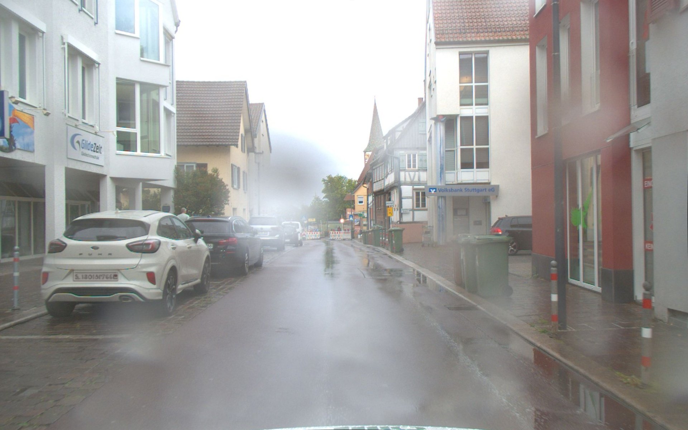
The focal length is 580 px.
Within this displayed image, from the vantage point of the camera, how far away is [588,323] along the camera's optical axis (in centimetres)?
771

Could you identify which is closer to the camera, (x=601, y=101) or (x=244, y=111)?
(x=601, y=101)

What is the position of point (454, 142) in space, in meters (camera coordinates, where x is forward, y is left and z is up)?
(28.50, -5.16, 3.23)

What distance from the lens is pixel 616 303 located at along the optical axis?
925 centimetres

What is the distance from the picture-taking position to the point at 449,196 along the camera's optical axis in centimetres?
2988

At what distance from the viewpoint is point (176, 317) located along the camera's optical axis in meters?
8.21

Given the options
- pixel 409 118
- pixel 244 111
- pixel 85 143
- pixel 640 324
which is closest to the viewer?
pixel 640 324

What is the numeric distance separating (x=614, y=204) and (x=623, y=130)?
1.17 meters

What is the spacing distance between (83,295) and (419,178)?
1411 inches

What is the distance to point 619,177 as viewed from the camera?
31.0ft

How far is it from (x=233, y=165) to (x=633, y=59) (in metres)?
32.8

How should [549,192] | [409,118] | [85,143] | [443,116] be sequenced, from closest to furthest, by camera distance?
[549,192] → [85,143] → [443,116] → [409,118]

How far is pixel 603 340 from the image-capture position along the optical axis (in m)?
6.81

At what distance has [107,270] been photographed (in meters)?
8.07

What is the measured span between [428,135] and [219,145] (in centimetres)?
1365

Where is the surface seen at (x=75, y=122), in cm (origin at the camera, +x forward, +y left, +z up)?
(1844, 874, 270)

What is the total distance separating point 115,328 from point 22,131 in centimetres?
1021

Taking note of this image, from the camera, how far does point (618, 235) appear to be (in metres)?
9.45

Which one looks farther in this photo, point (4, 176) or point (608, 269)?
point (4, 176)

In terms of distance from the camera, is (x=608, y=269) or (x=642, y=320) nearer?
(x=642, y=320)

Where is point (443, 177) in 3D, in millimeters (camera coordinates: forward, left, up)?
(27365, -4412, 1525)

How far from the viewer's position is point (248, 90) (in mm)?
43790

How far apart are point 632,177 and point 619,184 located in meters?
0.25
